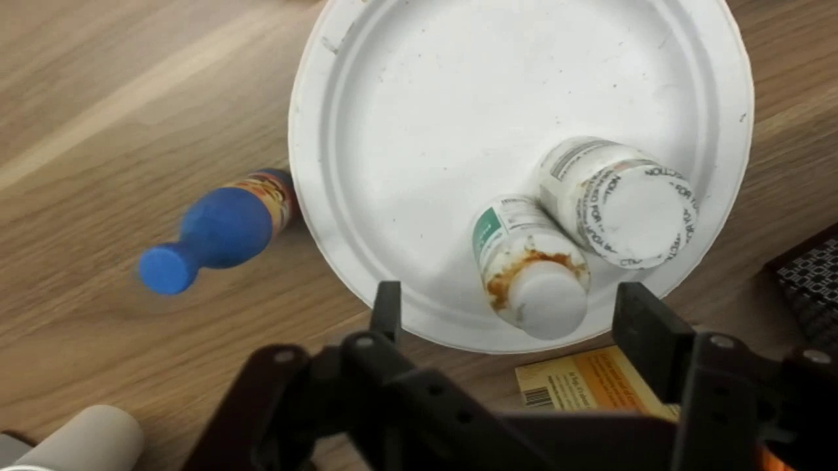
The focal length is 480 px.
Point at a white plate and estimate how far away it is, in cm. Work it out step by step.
Pixel: (451, 131)
Endpoints: (294, 177), (743, 177)
Apparent span = 743 − 294 = 449 px
Real span ≈ 21.4 cm
Depth = focal length × real span / apparent span = 480 × 21.4 / 449 = 22.9 cm
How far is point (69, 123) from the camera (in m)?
0.249
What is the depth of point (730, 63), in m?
0.213
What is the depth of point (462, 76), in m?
0.237
